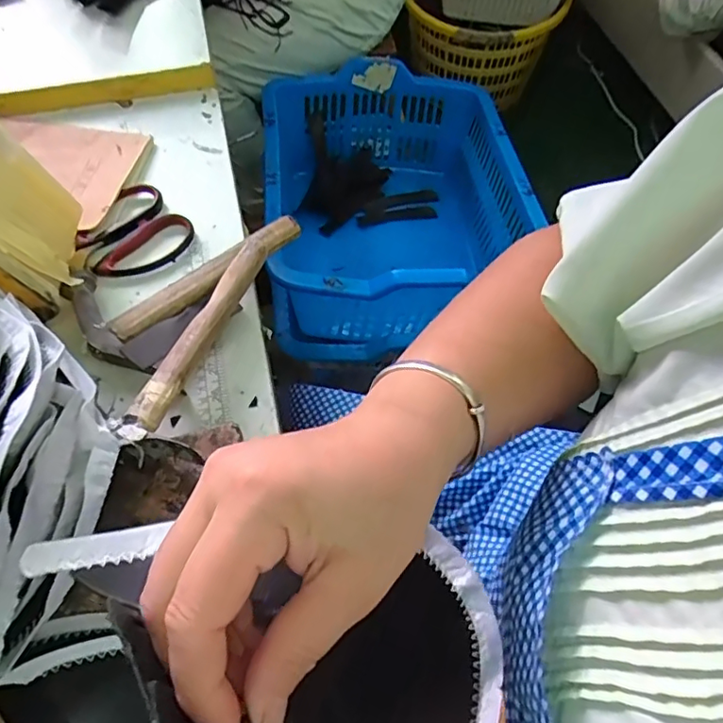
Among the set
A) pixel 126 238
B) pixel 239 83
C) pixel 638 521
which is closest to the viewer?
pixel 638 521

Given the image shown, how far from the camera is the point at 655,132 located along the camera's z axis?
167.5 cm

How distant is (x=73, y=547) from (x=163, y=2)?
24.33 inches

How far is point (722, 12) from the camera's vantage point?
131.5 centimetres

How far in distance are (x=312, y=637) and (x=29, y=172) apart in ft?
1.413

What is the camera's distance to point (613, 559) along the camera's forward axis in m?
0.217

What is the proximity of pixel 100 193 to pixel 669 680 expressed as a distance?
1.812 ft

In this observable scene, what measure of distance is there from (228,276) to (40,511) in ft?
0.763

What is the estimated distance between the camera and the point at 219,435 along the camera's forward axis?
0.402 meters

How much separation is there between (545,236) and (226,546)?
25.5cm

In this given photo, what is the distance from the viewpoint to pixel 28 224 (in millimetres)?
428

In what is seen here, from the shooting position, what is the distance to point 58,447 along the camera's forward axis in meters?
0.314

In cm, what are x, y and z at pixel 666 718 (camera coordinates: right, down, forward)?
(10.0, 11.7, 18.3)

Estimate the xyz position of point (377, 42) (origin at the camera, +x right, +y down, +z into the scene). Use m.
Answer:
(0.029, -0.598, 1.046)

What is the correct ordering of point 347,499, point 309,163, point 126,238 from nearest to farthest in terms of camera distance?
point 347,499 < point 126,238 < point 309,163

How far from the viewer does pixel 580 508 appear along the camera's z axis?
0.240 m

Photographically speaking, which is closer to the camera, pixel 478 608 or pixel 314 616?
pixel 314 616

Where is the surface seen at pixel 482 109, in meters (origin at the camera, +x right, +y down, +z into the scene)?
(0.213, -0.444, 0.982)

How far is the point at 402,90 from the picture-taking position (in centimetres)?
99.5

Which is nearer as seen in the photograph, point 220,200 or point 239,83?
point 220,200

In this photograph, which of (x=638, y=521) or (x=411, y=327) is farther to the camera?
(x=411, y=327)

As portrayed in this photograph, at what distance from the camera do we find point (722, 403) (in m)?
0.204

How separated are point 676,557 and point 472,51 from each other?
153.6cm
